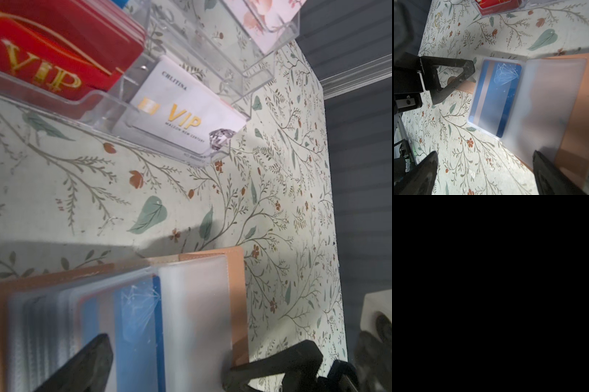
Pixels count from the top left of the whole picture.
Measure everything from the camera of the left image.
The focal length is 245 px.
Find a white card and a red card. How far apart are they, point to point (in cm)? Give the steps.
White card: pixel (181, 108), depth ≈ 16.0 cm
Red card: pixel (41, 63), depth ≈ 10.6 cm
Offset across the image ≈ 5.0 cm
Depth offset = 16.0 − 10.6 = 5.4 cm
Distance = √(offset across the image² + depth offset²) = √(5.0² + 5.4²) = 7.4 cm
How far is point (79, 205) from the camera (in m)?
0.136
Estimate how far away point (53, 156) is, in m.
0.129
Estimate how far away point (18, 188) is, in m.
0.115
